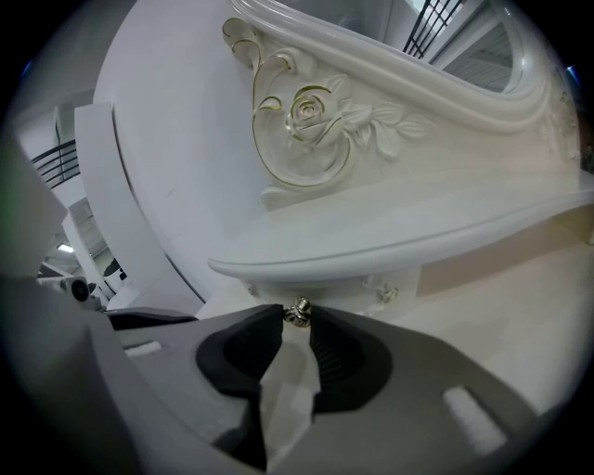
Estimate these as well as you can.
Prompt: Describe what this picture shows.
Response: A gripper with black-tipped jaws is in front of an ornate white dresser with a mirror, a curved shelf and carved flowers trimmed in gold.

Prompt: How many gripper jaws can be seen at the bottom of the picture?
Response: There are two gripper jaws.

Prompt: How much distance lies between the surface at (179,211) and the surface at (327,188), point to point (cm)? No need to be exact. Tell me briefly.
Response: Somewhere around 46cm.

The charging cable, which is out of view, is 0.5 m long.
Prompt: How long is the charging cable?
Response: 0.5 m

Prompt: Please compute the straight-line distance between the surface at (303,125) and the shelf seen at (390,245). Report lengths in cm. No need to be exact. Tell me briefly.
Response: Somewhere around 14cm.

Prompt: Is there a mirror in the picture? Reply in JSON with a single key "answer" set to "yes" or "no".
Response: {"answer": "yes"}

